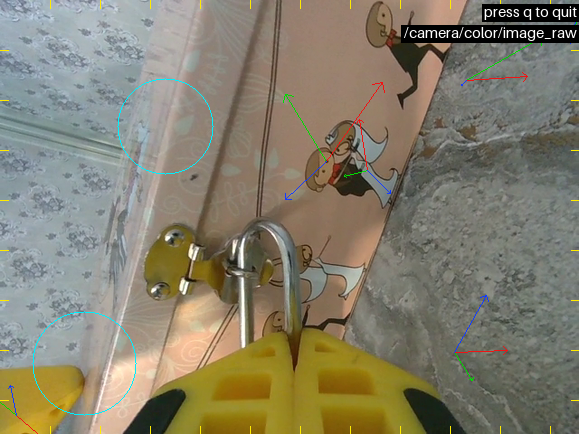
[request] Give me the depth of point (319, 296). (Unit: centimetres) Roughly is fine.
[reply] Its depth is about 13 cm.
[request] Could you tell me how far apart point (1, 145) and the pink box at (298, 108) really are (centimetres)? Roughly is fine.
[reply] I get 70 cm.
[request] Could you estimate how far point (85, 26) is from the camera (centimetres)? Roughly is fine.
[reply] Close to 44 cm.
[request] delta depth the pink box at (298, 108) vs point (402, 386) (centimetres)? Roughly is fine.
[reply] Something like 4 cm.
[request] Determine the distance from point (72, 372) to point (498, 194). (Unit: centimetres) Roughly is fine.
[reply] I get 19 cm.
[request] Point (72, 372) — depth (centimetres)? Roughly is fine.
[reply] Point (72, 372) sits about 16 cm away.
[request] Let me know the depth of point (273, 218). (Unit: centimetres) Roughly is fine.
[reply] The camera is 11 cm from point (273, 218).
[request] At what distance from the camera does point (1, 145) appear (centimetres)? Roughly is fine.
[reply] I'd say 60 cm.
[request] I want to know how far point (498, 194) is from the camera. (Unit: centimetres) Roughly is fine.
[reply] I'd say 10 cm.
